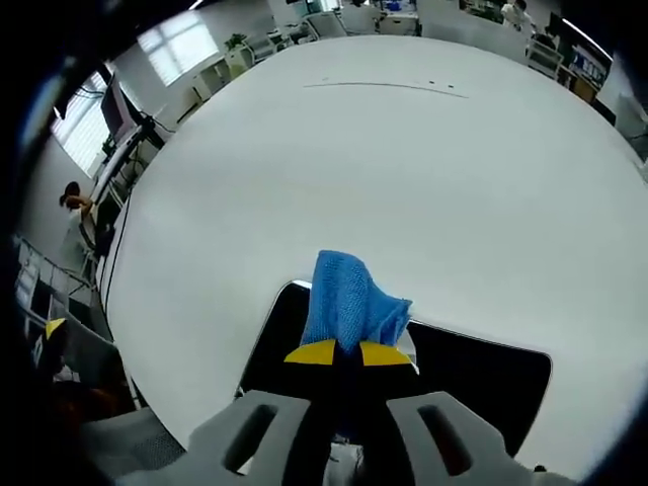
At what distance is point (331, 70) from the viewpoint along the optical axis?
0.364m

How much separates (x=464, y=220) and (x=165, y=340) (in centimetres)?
32.6

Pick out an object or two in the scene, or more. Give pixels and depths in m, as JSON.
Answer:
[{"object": "blue cleaning cloth", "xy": [349, 301], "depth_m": 0.112}]

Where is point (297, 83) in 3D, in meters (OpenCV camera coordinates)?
(-0.082, -0.352, 0.357)

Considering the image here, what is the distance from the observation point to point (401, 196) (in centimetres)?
17.8

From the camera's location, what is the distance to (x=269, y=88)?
0.381 meters

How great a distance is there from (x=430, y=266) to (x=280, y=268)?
0.118 m

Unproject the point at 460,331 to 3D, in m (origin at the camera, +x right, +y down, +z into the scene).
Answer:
(0.086, 0.059, 0.120)

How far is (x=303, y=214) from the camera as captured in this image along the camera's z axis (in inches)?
7.51

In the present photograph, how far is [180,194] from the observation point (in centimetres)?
26.6

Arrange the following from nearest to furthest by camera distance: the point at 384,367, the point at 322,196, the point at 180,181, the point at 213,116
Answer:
the point at 384,367
the point at 322,196
the point at 180,181
the point at 213,116

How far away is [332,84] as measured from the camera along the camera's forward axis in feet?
1.045

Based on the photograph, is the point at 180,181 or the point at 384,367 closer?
the point at 384,367

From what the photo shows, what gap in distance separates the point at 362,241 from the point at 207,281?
0.156 meters

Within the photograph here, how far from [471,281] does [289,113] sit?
1.096 feet

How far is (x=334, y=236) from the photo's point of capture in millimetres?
174

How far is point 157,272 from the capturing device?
0.208 metres

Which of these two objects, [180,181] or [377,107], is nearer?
[377,107]
